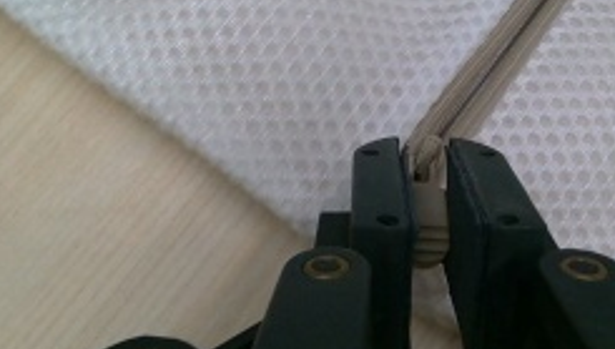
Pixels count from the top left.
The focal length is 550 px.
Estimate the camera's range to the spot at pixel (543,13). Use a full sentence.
Looking through the camera, the spot at pixel (543,13) is about 13.1 centimeters away.
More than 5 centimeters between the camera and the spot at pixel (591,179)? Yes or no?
Yes
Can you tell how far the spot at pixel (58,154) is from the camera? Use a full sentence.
Looking through the camera, the spot at pixel (58,154) is about 13.2 centimeters away.
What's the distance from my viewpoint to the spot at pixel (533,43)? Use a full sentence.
The distance between the lens and the spot at pixel (533,43) is 12.9 centimeters.
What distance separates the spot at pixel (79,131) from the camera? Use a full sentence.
The camera depth at the spot at pixel (79,131) is 13.3 centimeters.
